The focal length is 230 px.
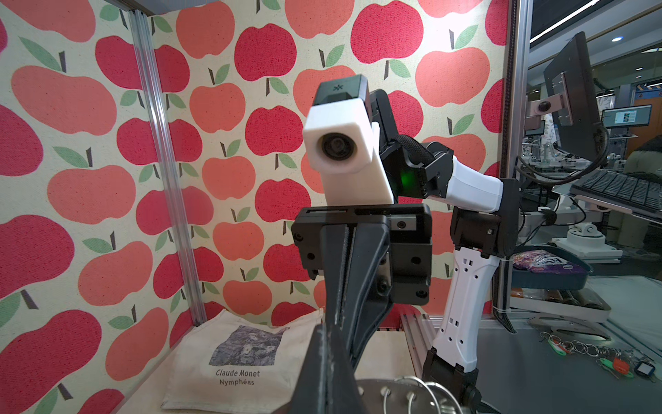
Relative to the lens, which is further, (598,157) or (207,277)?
(207,277)

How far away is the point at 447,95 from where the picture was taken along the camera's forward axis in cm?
62.8

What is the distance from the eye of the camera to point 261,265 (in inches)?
31.75

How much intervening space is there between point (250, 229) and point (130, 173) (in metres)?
0.365

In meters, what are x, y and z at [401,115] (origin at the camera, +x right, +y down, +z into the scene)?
(0.211, -0.228, 0.652)

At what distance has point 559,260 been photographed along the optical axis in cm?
70.6

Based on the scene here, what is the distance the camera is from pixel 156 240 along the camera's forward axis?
0.731 metres

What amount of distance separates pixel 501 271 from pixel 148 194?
1085 mm

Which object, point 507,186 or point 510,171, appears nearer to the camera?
point 507,186

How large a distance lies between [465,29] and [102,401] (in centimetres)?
124.4

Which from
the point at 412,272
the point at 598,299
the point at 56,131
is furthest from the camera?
the point at 598,299

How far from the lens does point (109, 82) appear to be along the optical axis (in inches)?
24.41

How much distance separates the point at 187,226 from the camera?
2.673 ft

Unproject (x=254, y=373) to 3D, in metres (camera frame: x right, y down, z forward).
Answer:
(-0.163, 0.364, 0.528)

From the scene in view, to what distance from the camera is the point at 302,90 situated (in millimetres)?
672

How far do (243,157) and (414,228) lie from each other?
679 millimetres

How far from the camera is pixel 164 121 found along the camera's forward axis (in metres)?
0.746
